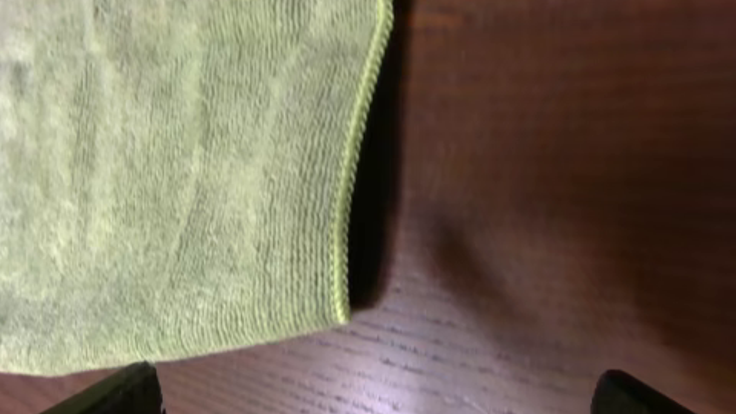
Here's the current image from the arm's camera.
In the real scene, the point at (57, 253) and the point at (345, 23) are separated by 0.161 meters, point to point.
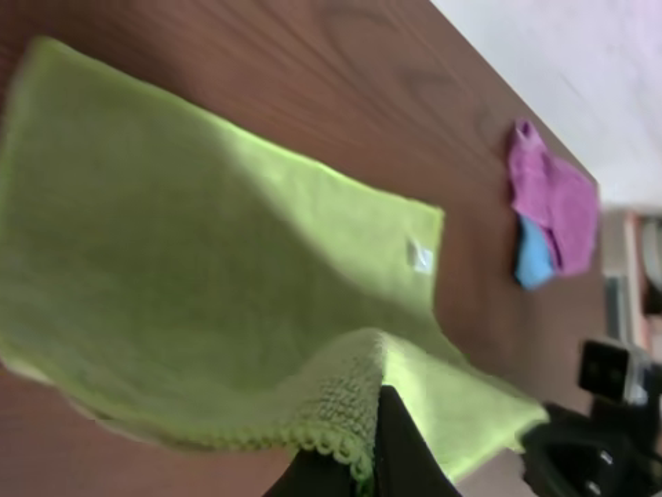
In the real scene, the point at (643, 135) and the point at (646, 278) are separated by 0.574 meters, point to point.
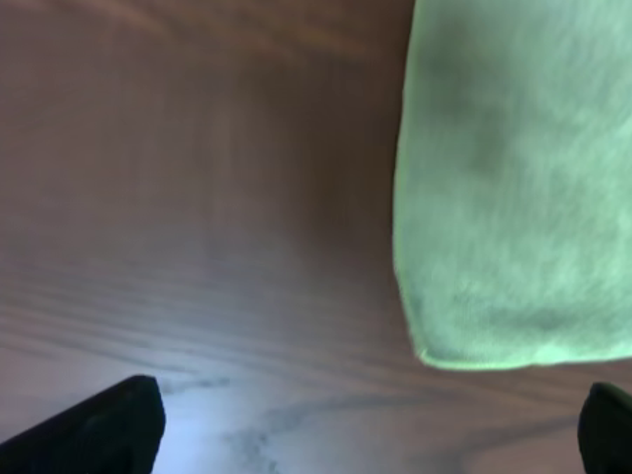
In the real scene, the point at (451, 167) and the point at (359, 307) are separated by 0.097 meters, point to point.
